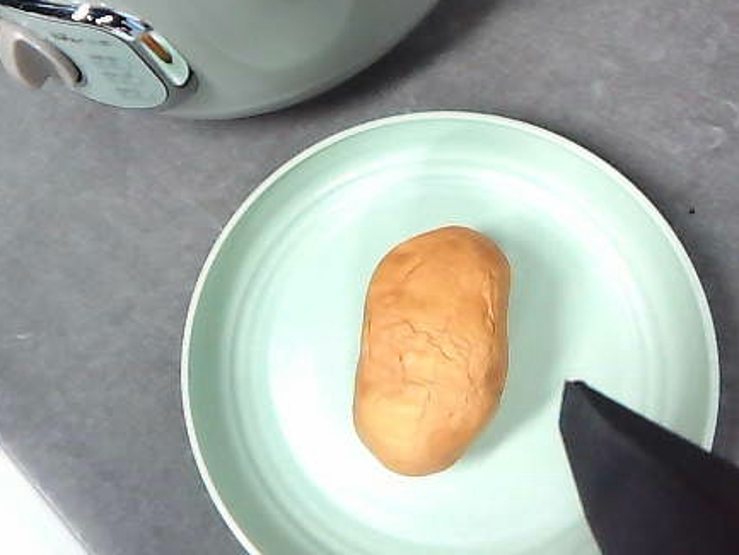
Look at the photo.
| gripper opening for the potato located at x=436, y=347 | 5.0 centimeters. |
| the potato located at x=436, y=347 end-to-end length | 8.7 centimeters. |
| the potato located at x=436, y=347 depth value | 26.1 centimeters. |
